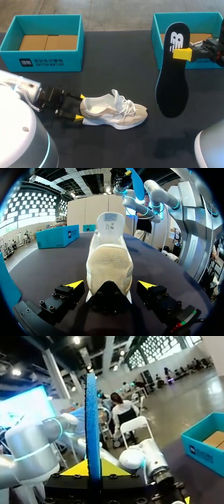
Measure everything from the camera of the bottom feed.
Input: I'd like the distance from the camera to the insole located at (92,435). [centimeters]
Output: 9
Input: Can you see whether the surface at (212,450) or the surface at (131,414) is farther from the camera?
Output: surface at (131,414)
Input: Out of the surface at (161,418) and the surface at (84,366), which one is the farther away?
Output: surface at (84,366)
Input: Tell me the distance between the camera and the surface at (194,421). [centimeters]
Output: 293
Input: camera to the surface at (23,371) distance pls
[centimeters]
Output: 556
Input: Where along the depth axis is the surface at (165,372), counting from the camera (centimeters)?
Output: 701
